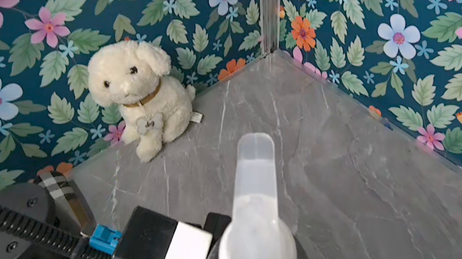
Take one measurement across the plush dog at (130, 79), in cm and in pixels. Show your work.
True size ≈ 22.5 cm
Opposite edges: (104, 47), (176, 137)
Size in the image = sqrt((176 - 104)^2 + (137 - 47)^2) = 115 px
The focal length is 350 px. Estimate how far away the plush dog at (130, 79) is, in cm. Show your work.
Distance from the camera = focal length * true size / size in the image = 350 * 22.5 / 115 = 68.5 cm
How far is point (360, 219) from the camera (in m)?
0.632
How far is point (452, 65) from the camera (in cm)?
62.3
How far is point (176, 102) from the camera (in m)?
0.746
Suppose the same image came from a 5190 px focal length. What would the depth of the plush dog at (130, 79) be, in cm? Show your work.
Distance from the camera = focal length * true size / size in the image = 5190 * 22.5 / 115 = 1015.4 cm
